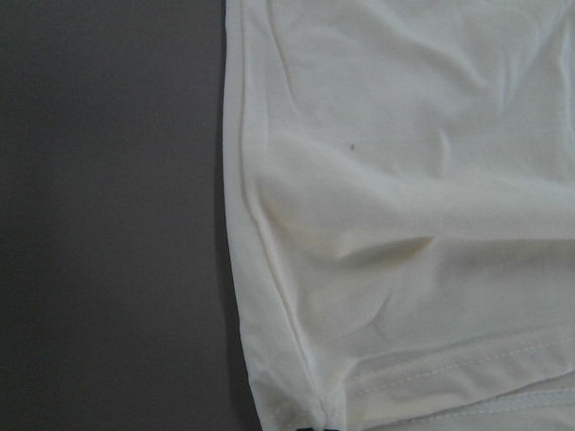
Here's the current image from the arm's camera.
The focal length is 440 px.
(1) how far away is the surface at [402, 387] from the camera in this shot
Give it in centimetres. Reply in plain English.
Solution: The surface at [402, 387] sits about 18.1 centimeters away.
(2) Tell me the distance from the camera to the surface at [350, 56]. Give it in centimetres. Reply in plain English.
Solution: The depth is 19.4 centimeters.
(3) Is the surface at [203, 236] out past 30 centimeters from the camera?
Solution: no
(4) What depth does the camera see the surface at [450, 148] at, in centimetres? Reply in plain English.
Solution: Around 19.3 centimeters.
